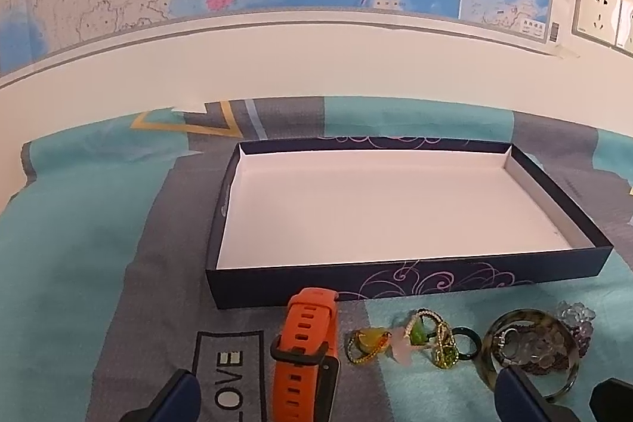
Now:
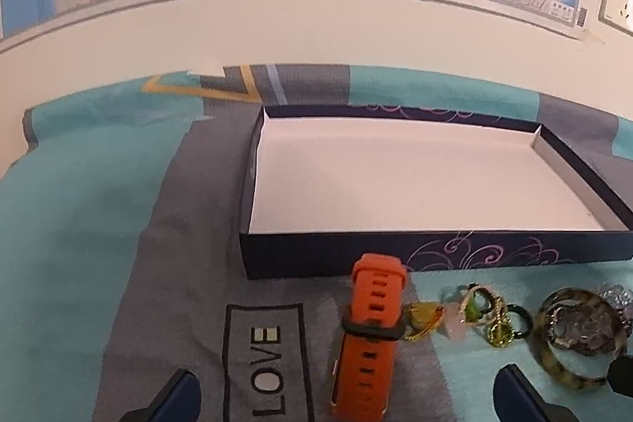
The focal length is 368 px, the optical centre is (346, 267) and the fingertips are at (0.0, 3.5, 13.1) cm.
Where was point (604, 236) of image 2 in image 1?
[565, 255]
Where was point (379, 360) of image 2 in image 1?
[303, 382]
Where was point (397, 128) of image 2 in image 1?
[367, 158]
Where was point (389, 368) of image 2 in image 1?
[312, 389]
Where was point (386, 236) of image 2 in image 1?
[336, 269]
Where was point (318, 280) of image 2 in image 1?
[279, 309]
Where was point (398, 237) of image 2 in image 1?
[352, 268]
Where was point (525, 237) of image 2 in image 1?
[476, 262]
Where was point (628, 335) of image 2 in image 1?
[583, 353]
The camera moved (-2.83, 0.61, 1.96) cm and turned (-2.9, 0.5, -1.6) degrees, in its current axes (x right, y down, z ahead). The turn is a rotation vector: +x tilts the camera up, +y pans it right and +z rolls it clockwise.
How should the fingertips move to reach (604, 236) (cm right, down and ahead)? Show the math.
Same point in image 1: (565, 255)
Lens distortion: too large to triangulate
Depth: about 20.9 cm
Right of the camera: about 17.9 cm
Down from the camera: about -2.2 cm
From the fingertips = (right, down, depth) - fingertips = (17.9, -2.2, 20.9) - (0.0, 3.5, 13.1) = (17.9, -5.7, 7.8) cm
Is that point where the fingertips would close? no
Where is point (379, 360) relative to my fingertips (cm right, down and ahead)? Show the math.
Same point in image 1: (303, 382)
Lens distortion: small
With the camera's turn undone = (303, 382) rotated by (2.9, -0.5, 1.6) degrees = (297, 361)
Shift in x = 297 - 379 = -82 px
Pixels from centre = 297 - 346 = -49 px
Depth = (focal length * move right - pixels from centre * move ahead) / shift = (368 * (-2.83) - (-49) * 1.96) / (-82) = (-1041.44 - (-96.04)) / (-82) = -945.4 / (-82) = 11.5 cm
Right of the camera = (x - centre x) * depth / focal length = (379 - 346) * 11.5 / 368 = 1.0 cm
Down from the camera = (y - centre y) * depth / focal length = (360 - 267) * 11.5 / 368 = 2.9 cm
From the fingertips = (right, down, depth) - fingertips = (1.0, 2.9, 11.5) - (0.0, 3.5, 13.1) = (1.0, -0.6, -1.6) cm
Is that point where the fingertips would close? yes
